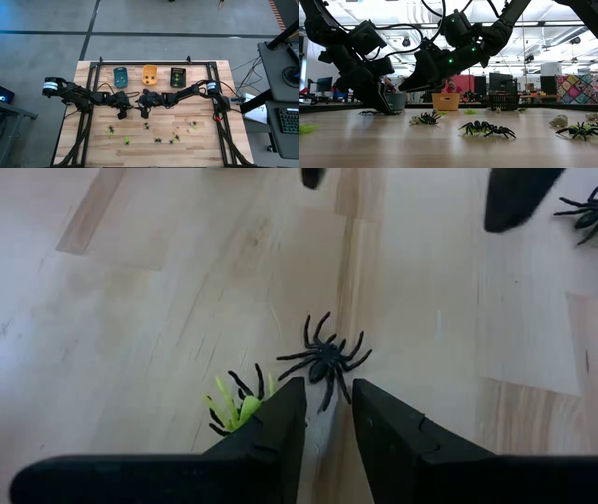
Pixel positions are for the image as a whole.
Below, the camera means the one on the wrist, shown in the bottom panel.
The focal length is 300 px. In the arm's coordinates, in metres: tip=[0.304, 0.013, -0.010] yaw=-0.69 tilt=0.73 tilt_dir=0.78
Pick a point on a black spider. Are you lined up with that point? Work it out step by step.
Black spider: pixel (325, 359)
Spot straight below the gripper: (329, 391)
Offset right in the image: about -0.002 m
Offset up in the image: about 0.013 m
Image right, in the arm's axes = (cos(yaw), sin(yaw)) = (cos(-0.69), sin(-0.69)) = (0.771, -0.637)
Image up, in the arm's axes = (-sin(yaw), cos(yaw)) = (0.637, 0.771)
Move = offset right * image right + offset up * image up = -0.002 * (0.771, -0.637) + 0.013 * (0.637, 0.771) = (0.007, 0.011) m
Goal = tip + move = (0.304, 0.013) + (0.007, 0.011) = (0.311, 0.024) m
Distance to move = sqrt(0.007^2 + 0.011^2) = 0.013 m
Lined up (within 0.02 m)? 0.013 < 0.02, so yes
